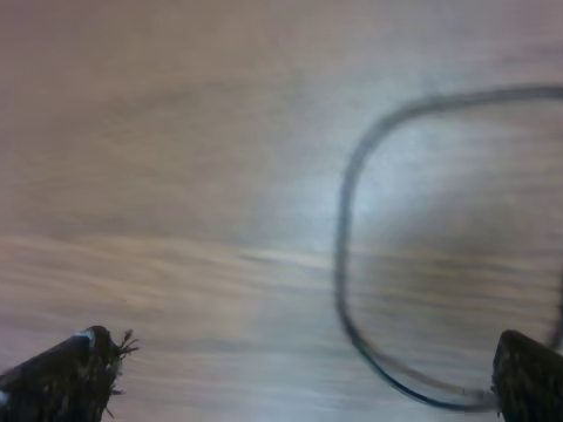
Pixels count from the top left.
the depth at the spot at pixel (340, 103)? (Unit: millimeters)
257 mm
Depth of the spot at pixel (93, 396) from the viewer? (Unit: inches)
3.4 in
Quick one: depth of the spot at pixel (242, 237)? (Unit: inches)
11.3 in
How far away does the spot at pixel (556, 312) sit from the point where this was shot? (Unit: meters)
0.217 m
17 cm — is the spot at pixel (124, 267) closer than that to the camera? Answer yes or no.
no
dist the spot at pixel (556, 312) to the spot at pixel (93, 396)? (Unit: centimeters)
24.7 cm
